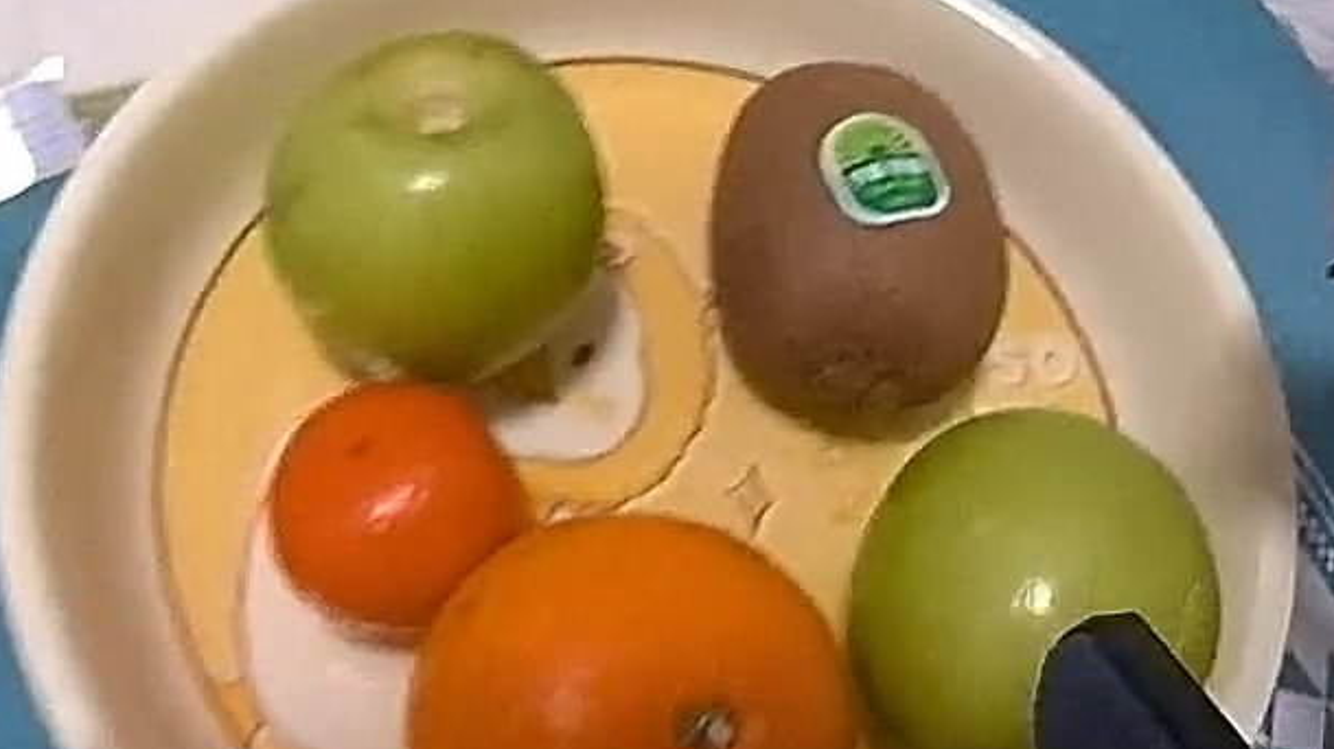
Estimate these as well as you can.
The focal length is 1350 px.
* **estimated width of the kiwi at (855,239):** 0.05 meters
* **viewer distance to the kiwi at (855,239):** 0.20 meters
